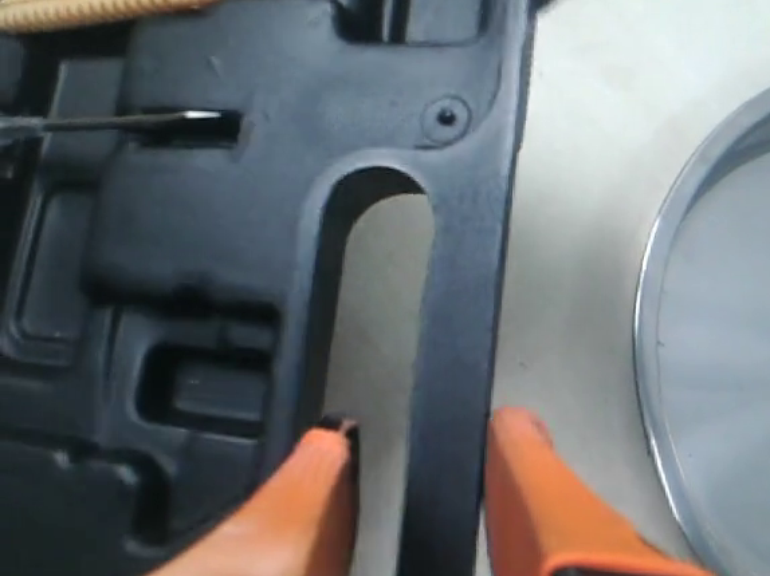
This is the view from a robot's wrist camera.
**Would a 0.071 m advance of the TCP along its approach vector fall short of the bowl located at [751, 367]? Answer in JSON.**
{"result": true}

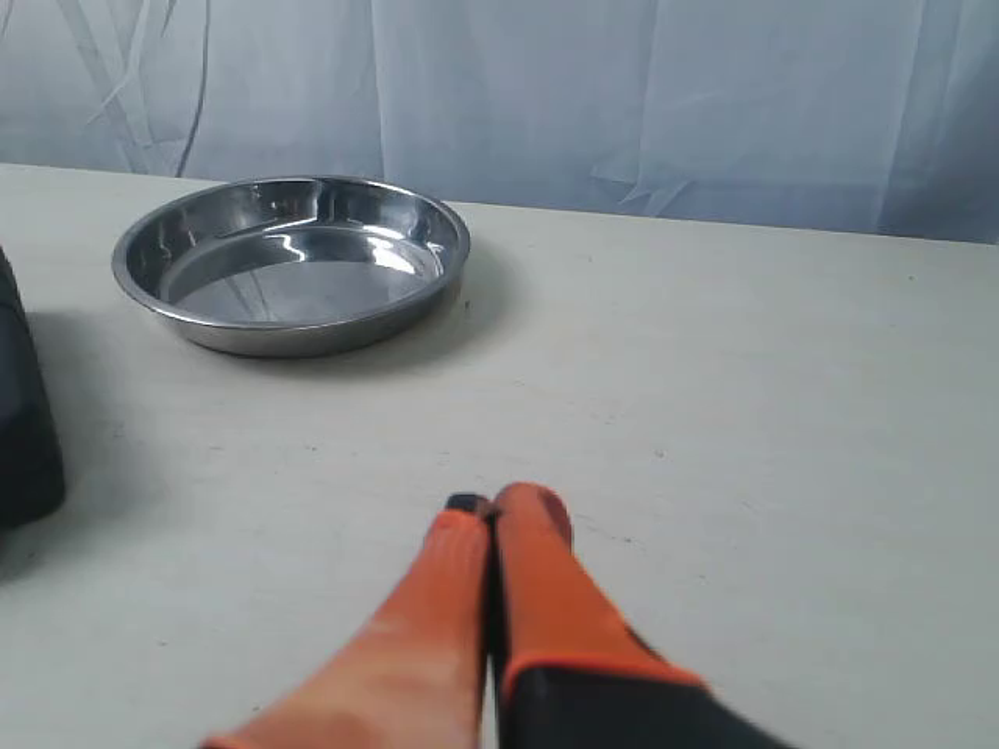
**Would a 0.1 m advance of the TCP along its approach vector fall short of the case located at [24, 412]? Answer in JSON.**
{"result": true}

